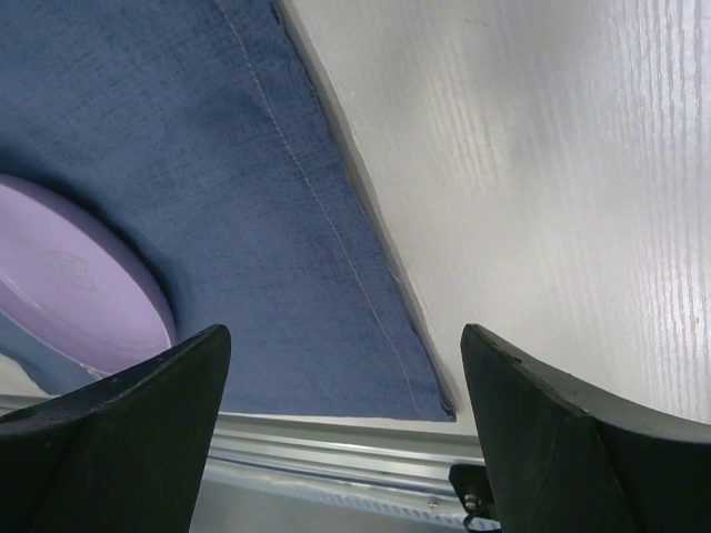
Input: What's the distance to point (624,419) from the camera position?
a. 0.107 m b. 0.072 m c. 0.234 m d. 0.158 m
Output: b
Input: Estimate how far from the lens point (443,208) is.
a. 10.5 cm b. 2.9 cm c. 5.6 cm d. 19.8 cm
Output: d
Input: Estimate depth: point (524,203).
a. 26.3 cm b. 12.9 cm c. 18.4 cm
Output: c
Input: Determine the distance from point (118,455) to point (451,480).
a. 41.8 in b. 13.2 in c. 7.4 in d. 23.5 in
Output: b
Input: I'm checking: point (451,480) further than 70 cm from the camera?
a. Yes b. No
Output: b
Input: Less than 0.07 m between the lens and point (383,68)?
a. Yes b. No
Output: b
